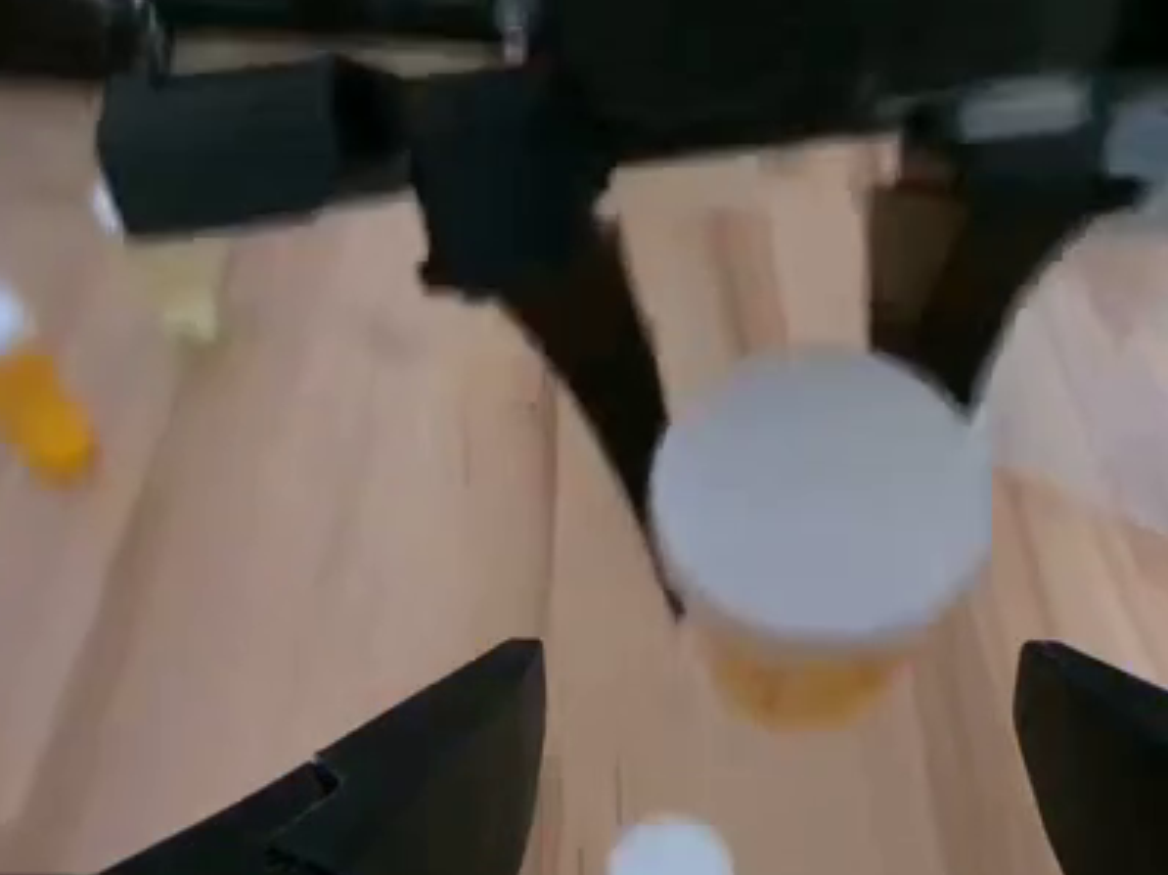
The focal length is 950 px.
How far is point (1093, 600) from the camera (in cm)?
32.4
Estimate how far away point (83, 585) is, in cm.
29.2
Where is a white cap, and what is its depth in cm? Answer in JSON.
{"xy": [823, 468], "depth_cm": 13.3}
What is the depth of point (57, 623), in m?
0.284
